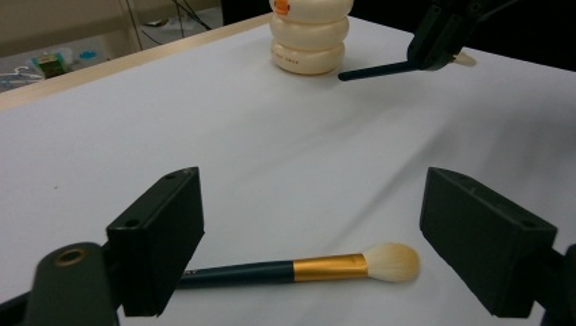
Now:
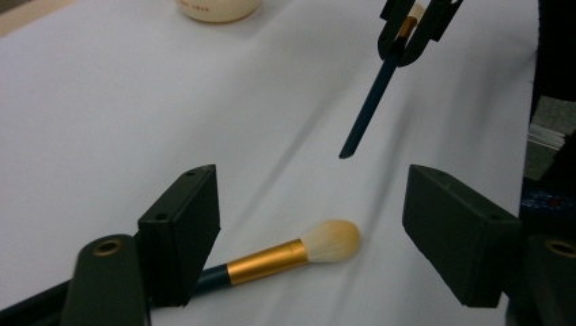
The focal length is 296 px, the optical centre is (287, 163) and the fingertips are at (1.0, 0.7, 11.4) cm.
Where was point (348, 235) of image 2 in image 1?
[408, 258]
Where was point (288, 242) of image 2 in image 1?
[351, 254]
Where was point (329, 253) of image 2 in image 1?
[388, 270]
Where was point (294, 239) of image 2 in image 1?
[356, 253]
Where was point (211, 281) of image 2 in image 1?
[276, 272]
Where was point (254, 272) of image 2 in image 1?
[317, 273]
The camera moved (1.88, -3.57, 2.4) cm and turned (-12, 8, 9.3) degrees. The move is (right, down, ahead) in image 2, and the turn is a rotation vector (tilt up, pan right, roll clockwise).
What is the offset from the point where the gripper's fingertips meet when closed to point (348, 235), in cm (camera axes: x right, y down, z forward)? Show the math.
Match in image 1: (408, 258)
Lens distortion: small
With the camera's turn undone = (408, 258) rotated by (12, -8, -9.3) degrees = (366, 175)
Parallax in y = 175 - 235 = -60 px
Pixels from centre = 175 - 163 = 12 px
Depth = (focal length * move down - pixels from centre * move ahead) / parallax = (296 * (-3.57) - 12 * 2.4) / (-60) = (-1056.72 - 28.8) / (-60) = -1085.52 / (-60) = 18.1 cm
Right of the camera = (x - centre x) * depth / focal length = (348 - 287) * 18.1 / 296 = 3.7 cm
Down from the camera = (y - centre y) * depth / focal length = (235 - 163) * 18.1 / 296 = 4.4 cm
Offset = (right, down, depth) - fingertips = (3.7, 4.4, 18.1) - (1.0, 0.7, 11.4) = (2.7, 3.7, 6.7) cm
Between the fingers? no
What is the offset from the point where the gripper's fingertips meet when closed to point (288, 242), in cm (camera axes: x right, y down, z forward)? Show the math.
Match in image 1: (351, 254)
Lens distortion: small
With the camera's turn undone = (351, 254) rotated by (12, -8, -9.3) degrees = (315, 181)
Parallax in y = 181 - 242 = -61 px
Pixels from centre = 181 - 163 = 18 px
Depth = (focal length * move down - pixels from centre * move ahead) / parallax = (296 * (-3.57) - 18 * 2.4) / (-61) = (-1056.72 - 43.2) / (-61) = -1099.92 / (-61) = 18.0 cm
Right of the camera = (x - centre x) * depth / focal length = (288 - 287) * 18.0 / 296 = 0.1 cm
Down from the camera = (y - centre y) * depth / focal length = (242 - 163) * 18.0 / 296 = 4.8 cm
Offset = (right, down, depth) - fingertips = (0.1, 4.8, 18.0) - (1.0, 0.7, 11.4) = (-0.9, 4.1, 6.6) cm
Between the fingers? no
